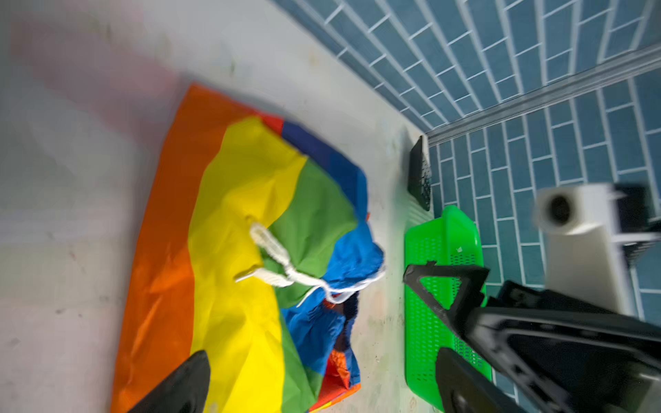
the spot at x=195, y=81 or the spot at x=239, y=286 nearer camera: the spot at x=239, y=286
the spot at x=159, y=202 camera distance: 178mm
the spot at x=585, y=253 camera depth: 137mm
the spot at x=164, y=325 or the spot at x=416, y=180 nearer camera: the spot at x=164, y=325
est. distance the spot at x=416, y=180 to the spot at x=195, y=81: 459mm
camera depth of the spot at x=109, y=256: 173mm
